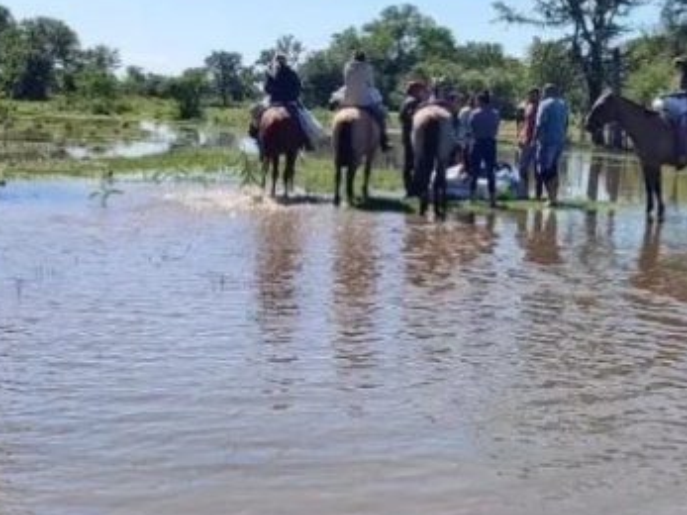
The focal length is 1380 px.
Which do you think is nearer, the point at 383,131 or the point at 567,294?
the point at 567,294

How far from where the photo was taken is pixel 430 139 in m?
20.4

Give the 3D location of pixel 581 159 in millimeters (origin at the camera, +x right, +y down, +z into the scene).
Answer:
(7727, -3185, 44385)

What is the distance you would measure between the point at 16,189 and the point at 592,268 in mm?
11810

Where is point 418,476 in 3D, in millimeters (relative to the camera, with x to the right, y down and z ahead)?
(372, 1079, 6817)

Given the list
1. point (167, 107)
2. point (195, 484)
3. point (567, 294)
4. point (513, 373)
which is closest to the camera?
point (195, 484)

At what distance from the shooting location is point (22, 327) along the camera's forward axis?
1028cm

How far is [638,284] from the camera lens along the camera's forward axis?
13.6m

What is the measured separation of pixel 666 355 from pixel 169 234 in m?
8.03

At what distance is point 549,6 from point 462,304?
171ft

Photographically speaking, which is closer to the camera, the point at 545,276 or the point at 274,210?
the point at 545,276

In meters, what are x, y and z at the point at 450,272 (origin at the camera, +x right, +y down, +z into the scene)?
(1.08, 0.15, 13.92)

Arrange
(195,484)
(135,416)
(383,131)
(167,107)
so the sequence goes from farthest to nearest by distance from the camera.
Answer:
(167,107) > (383,131) > (135,416) > (195,484)

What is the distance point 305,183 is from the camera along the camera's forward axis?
24746 millimetres

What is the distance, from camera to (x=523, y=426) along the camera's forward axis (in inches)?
308

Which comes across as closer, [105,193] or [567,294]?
[567,294]

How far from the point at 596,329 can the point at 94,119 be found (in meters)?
52.2

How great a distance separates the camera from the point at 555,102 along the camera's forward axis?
2226cm

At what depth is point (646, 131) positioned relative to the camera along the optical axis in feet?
69.7

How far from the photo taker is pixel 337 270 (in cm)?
1382

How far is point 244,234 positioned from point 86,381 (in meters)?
8.20

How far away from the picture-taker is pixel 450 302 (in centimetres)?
1206

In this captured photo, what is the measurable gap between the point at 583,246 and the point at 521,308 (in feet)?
16.7
